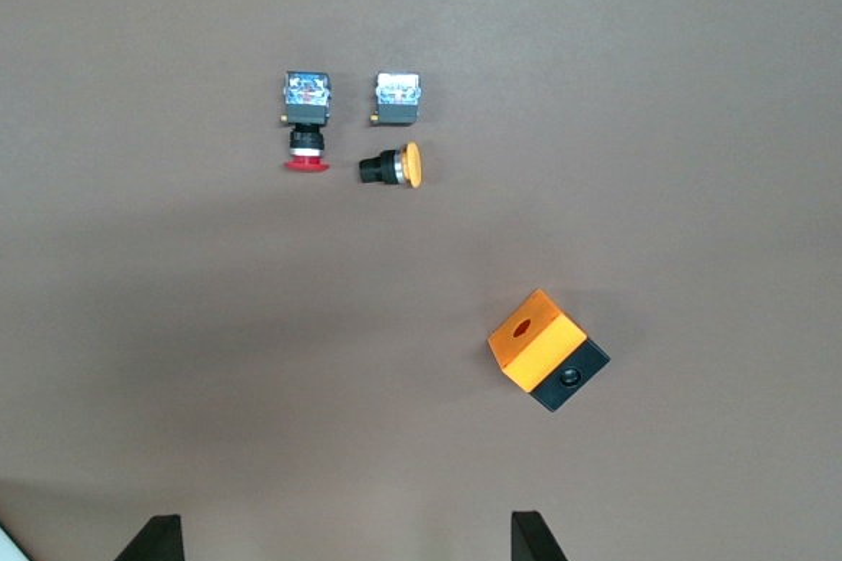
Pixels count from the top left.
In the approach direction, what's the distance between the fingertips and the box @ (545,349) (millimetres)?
That'd be 315 millimetres.
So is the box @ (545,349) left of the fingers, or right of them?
My answer: right.
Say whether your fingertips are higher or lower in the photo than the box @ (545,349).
The fingertips are lower in the photo.
